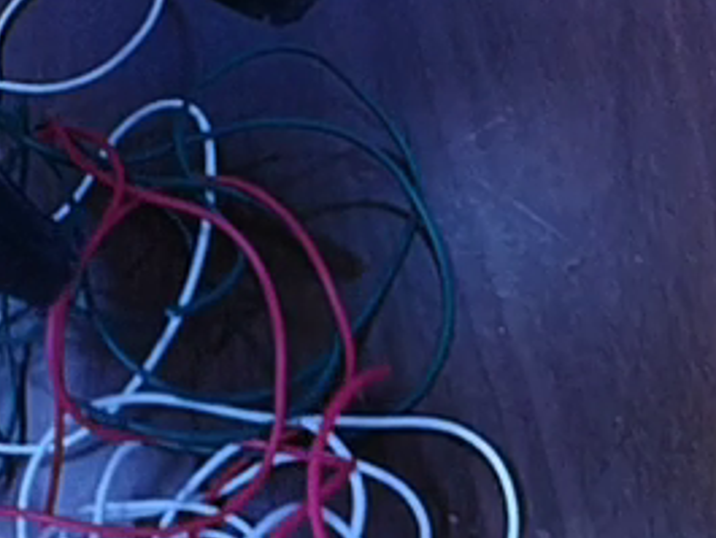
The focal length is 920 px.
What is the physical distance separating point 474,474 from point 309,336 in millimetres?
46

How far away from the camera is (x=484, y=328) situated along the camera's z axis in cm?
19.1

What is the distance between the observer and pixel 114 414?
19.4 centimetres

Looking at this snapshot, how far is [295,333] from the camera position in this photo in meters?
0.196

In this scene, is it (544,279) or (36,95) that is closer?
(544,279)

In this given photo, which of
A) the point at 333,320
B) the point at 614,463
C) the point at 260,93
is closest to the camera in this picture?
the point at 614,463

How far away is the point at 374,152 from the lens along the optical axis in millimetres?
210

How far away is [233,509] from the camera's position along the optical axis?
180mm

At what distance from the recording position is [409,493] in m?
0.171

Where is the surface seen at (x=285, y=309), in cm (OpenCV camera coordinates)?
(-1.6, 0.9, 19.8)

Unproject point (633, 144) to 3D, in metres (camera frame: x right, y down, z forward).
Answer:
(0.063, -0.029, 0.203)

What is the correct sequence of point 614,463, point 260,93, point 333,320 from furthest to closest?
point 260,93, point 333,320, point 614,463

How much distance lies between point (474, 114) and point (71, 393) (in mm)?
112

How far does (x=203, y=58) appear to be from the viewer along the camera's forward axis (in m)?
0.229

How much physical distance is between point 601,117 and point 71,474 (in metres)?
0.144

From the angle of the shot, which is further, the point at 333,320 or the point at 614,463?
the point at 333,320

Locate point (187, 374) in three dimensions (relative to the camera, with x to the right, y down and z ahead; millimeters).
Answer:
(-37, 23, 196)

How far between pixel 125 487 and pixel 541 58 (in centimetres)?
13.8

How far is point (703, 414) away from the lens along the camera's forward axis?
0.177 m

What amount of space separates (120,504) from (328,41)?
12.1 cm

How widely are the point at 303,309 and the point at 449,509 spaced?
53mm

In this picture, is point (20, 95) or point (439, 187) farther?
point (20, 95)

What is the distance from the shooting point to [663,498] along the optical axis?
0.562 feet
